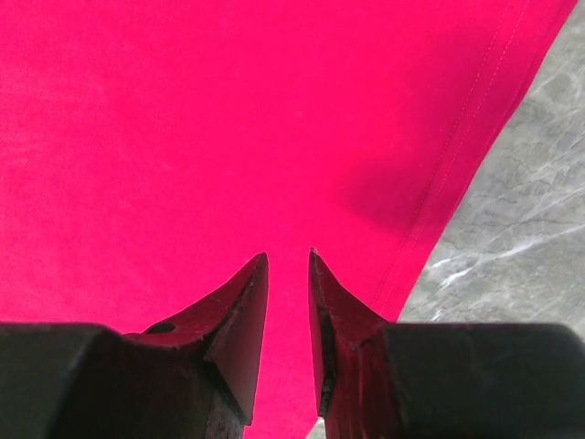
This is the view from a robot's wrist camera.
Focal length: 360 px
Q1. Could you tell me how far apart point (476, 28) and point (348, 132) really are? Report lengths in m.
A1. I'd say 0.070m.

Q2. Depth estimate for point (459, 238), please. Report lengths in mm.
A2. Around 212mm.

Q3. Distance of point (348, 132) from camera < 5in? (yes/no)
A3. no

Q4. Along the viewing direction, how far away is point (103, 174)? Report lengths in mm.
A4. 188mm.

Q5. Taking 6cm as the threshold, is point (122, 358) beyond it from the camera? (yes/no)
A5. no

